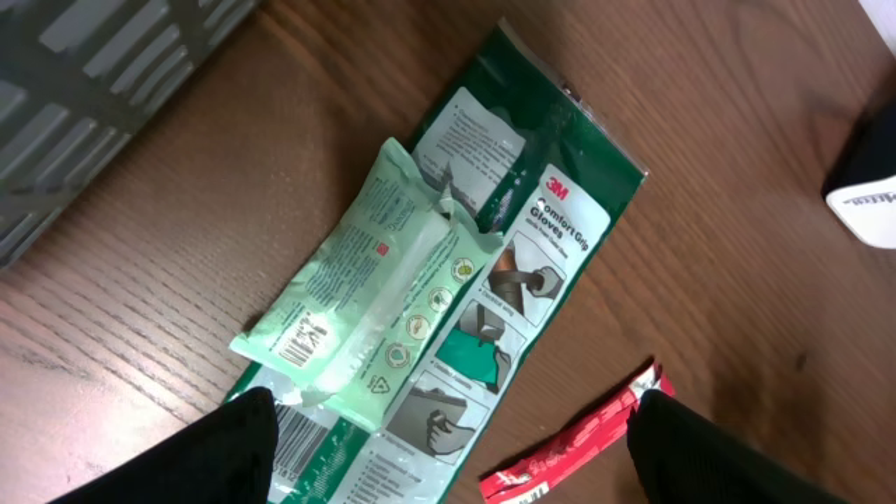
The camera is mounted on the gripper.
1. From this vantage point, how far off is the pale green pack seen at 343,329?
about 218 millimeters
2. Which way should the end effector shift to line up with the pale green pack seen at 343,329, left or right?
left
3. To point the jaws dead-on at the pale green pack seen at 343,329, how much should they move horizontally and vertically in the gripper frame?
left by 51 millimeters; down by 57 millimeters
